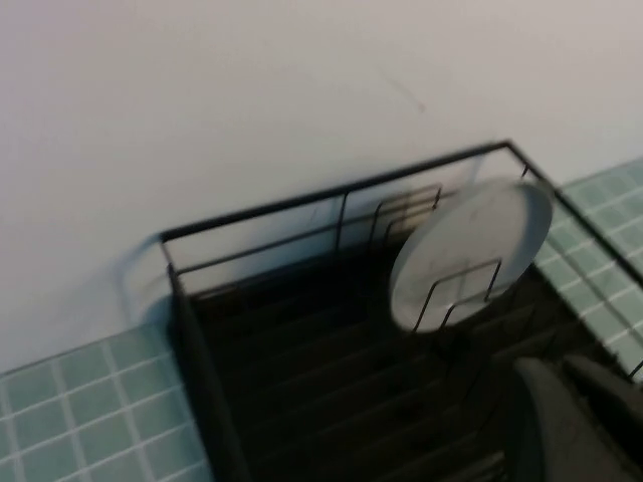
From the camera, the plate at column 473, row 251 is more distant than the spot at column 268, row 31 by 14.5 centimetres.
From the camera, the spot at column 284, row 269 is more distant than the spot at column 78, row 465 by 14.8 centimetres.
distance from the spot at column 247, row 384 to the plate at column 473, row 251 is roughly 25.7 centimetres
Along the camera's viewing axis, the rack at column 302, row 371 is 61.7 centimetres out.
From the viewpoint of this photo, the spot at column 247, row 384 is 60.1 centimetres away.
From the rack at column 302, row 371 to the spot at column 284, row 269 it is 13.6 centimetres.
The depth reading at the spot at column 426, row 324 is 64.6 centimetres.
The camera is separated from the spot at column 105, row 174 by 47.4 centimetres.
